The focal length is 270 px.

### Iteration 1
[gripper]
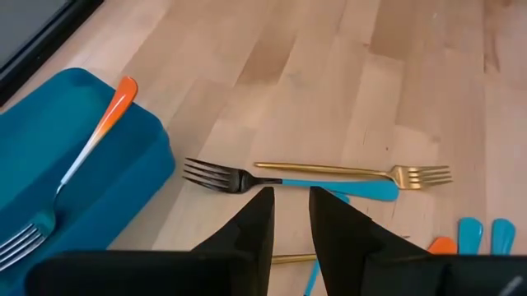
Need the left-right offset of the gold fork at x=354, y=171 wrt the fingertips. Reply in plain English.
Relative to the jaws, the side-to-side position of the gold fork at x=354, y=171 is 8 centimetres to the right.


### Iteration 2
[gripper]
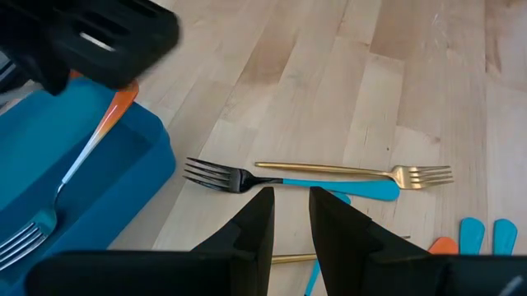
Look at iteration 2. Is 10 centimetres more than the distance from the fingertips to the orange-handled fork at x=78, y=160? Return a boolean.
false

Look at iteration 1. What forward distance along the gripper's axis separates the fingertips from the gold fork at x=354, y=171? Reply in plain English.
Counting only the direction the gripper points, the gold fork at x=354, y=171 is ahead of the jaw tips by 14 centimetres.

